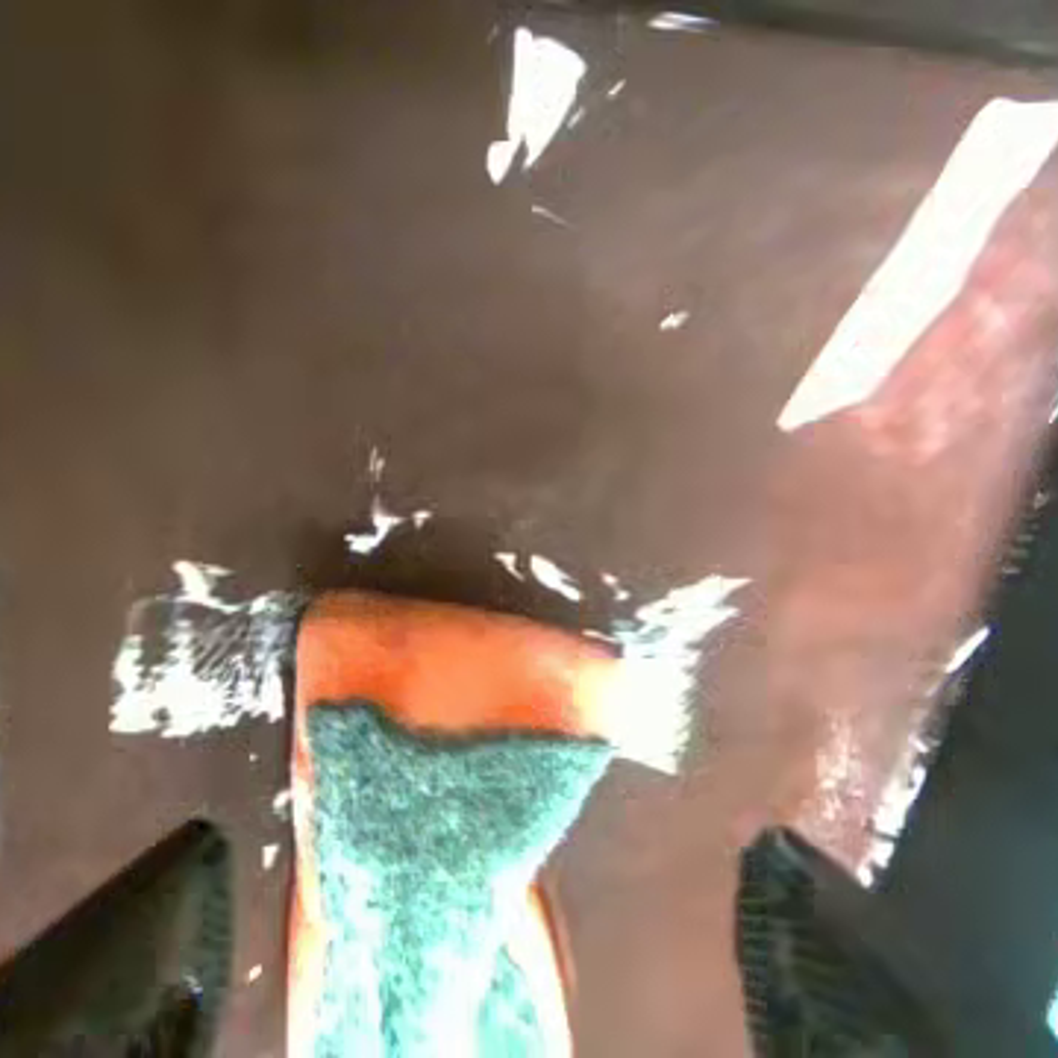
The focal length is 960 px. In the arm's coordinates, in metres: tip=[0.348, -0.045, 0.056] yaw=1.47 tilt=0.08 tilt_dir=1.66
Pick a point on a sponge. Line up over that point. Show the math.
Sponge: at (442, 794)
Spot straight below the gripper: (457, 633)
Offset right in the picture ≈ -0.002 m
Offset up in the picture ≈ -0.016 m
Picture right, in the arm's axes = (cos(yaw), sin(yaw)) = (cos(1.47), sin(1.47)) = (0.101, 0.995)
Picture up, in the arm's axes = (-sin(yaw), cos(yaw)) = (-0.995, 0.101)
Move = offset right · picture right + offset up · picture up = -0.002 · (0.101, 0.995) + (-0.016) · (-0.995, 0.101) = (0.016, -0.004) m
New position = tip + move = (0.348, -0.045) + (0.016, -0.004) = (0.364, -0.049) m
Distance to move = √(0.016² + (-0.004)²) = 0.016 m
Already lined up (within 0.02 m)? 0.016 < 0.02, so yes
